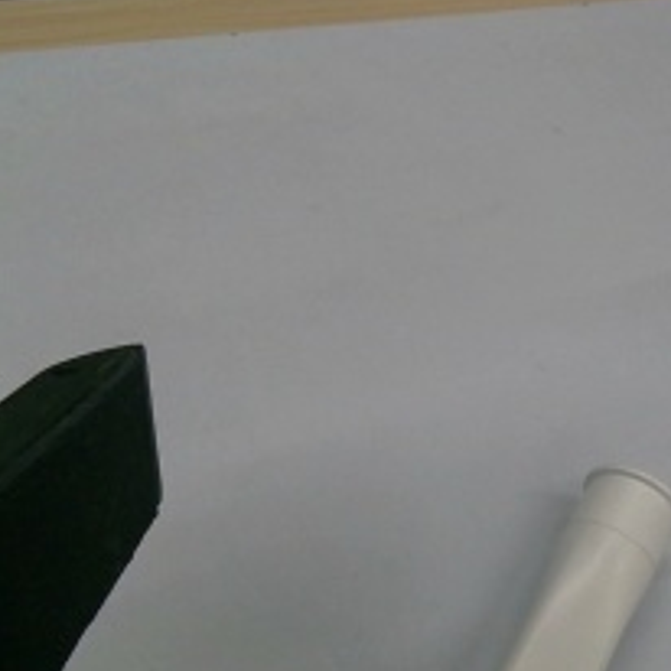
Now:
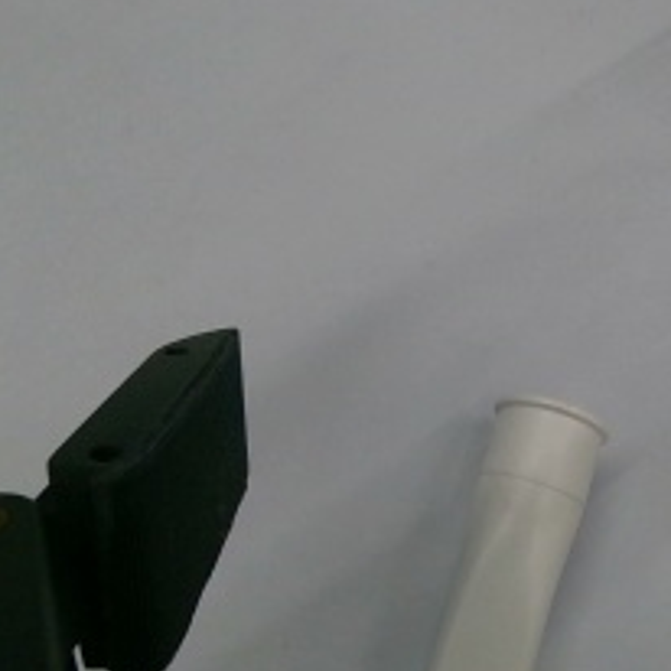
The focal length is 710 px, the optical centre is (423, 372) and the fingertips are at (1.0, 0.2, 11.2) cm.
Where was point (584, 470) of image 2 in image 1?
[662, 539]
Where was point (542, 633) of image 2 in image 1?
[605, 668]
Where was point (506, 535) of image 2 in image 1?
[595, 568]
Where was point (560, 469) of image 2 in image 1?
[644, 530]
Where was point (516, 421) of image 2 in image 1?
[608, 486]
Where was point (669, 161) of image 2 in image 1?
out of view
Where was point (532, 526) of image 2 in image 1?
[616, 566]
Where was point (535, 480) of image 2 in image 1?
[622, 532]
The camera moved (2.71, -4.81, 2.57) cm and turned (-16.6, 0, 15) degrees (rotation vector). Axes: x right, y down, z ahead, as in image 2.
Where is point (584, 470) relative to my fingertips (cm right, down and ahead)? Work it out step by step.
Same point in image 1: (662, 539)
Lens distortion: small
Corrected for the turn = (662, 539) rotated by (16.6, 0, -15) degrees = (667, 266)
Parallax in y = 266 - 470 = -204 px
Pixels from centre = 266 - 372 = -106 px
Depth = (focal length * move down - pixels from centre * move ahead) / parallax = (710 * (-4.81) - (-106) * 2.57) / (-204) = (-3415.1 - (-272.42)) / (-204) = -3142.68 / (-204) = 15.4 cm
Right of the camera = (x - centre x) * depth / focal length = (584 - 423) * 15.4 / 710 = 3.5 cm
Down from the camera = (y - centre y) * depth / focal length = (470 - 372) * 15.4 / 710 = 2.1 cm
From the fingertips = (right, down, depth) - fingertips = (3.5, 2.1, 15.4) - (1.0, 0.2, 11.2) = (2.5, 1.9, 4.2) cm
Is that point where the fingertips would close? no
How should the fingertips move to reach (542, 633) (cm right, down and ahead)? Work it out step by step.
Same point in image 1: (605, 668)
Lens distortion: small
Corrected for the turn = (605, 668) rotated by (16.6, 0, -15) degrees = (634, 397)
Parallax in y = 397 - 633 = -236 px
Pixels from centre = 397 - 372 = 25 px
Depth = (focal length * move down - pixels from centre * move ahead) / parallax = (710 * (-4.81) - 25 * 2.57) / (-236) = (-3415.1 - 64.25) / (-236) = -3479.35 / (-236) = 14.7 cm
Right of the camera = (x - centre x) * depth / focal length = (542 - 423) * 14.7 / 710 = 2.5 cm
Down from the camera = (y - centre y) * depth / focal length = (633 - 372) * 14.7 / 710 = 5.4 cm
From the fingertips = (right, down, depth) - fingertips = (2.5, 5.4, 14.7) - (1.0, 0.2, 11.2) = (1.5, 5.2, 3.5) cm
Is that point where the fingertips would close? no
